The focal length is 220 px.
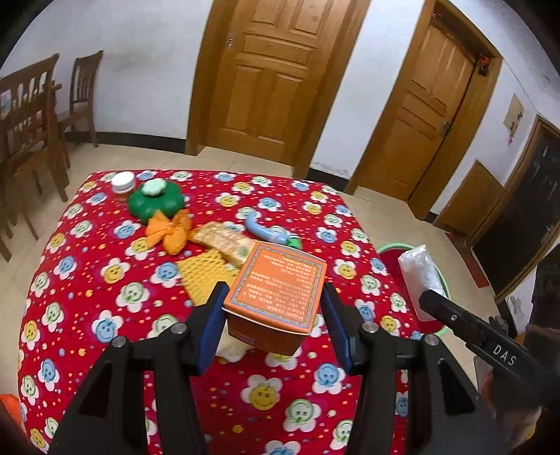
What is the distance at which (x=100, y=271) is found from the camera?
0.651 ft

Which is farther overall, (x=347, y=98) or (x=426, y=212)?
(x=426, y=212)

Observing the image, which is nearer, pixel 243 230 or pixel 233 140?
pixel 243 230

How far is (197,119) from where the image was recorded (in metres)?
1.373

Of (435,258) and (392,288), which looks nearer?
(392,288)

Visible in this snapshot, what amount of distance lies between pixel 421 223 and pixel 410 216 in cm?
15.9

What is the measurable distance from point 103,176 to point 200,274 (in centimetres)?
32.3

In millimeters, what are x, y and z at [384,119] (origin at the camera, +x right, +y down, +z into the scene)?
(775, -812, 1274)

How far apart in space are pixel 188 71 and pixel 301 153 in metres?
1.051

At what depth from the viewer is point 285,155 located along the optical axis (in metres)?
1.728

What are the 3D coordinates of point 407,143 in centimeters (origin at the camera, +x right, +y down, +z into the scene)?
(117.6, -80.3, 158.3)

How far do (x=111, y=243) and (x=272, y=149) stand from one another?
1634 mm

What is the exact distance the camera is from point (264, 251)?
0.121m

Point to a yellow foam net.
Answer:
(203, 273)

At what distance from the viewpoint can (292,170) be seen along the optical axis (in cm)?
170.2

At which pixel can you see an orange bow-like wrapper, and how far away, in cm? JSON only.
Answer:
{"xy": [172, 233], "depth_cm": 25.0}

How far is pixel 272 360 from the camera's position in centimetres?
19.1

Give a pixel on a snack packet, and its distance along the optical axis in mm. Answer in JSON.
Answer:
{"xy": [224, 242], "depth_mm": 266}

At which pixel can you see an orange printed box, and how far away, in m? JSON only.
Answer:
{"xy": [277, 280], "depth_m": 0.109}

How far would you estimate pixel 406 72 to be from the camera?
0.992 meters

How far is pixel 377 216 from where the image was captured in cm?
163.4

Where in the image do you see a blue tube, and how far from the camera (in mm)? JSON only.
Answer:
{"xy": [268, 234], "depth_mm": 302}

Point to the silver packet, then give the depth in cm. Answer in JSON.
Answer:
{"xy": [418, 277], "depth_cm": 14.8}
